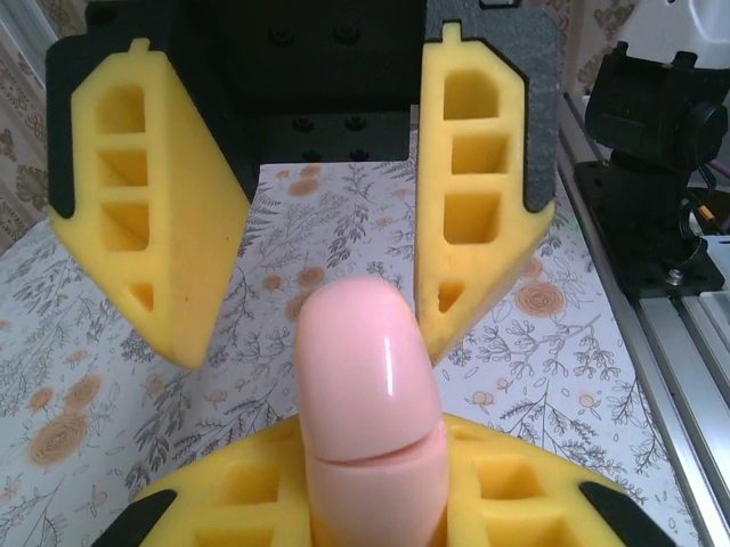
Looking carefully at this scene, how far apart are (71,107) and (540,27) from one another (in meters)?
0.09

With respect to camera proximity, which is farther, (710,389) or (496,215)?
(710,389)

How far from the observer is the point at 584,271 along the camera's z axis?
1.245 ft

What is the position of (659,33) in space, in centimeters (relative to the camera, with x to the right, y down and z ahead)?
(19.7, -16.3, 29.8)

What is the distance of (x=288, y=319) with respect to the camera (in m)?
0.40

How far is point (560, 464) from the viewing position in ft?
0.22

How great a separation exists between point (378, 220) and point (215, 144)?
1.251 ft

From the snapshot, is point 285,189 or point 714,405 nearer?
point 714,405

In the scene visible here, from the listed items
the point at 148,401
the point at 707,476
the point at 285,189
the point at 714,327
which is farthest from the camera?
the point at 285,189

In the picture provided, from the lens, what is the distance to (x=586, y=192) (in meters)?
0.45

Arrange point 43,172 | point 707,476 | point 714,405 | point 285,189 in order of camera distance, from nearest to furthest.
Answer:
point 707,476 → point 714,405 → point 285,189 → point 43,172

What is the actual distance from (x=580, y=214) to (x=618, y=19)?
32.5 cm

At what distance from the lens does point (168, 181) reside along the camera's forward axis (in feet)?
0.29

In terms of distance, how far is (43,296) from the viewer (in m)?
0.49

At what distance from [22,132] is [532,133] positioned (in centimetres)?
81.5

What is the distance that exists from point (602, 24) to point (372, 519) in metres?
0.70

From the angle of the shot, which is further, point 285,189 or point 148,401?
point 285,189

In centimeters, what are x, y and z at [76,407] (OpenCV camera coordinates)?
(-24.3, 11.1, 36.6)

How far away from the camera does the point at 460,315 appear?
3.25 inches

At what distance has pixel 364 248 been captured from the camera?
1.494ft

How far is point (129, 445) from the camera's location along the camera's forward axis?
1.086ft

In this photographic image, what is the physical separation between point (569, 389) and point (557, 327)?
0.06 meters

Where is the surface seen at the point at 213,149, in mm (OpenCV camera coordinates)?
(-39, -32, 112)
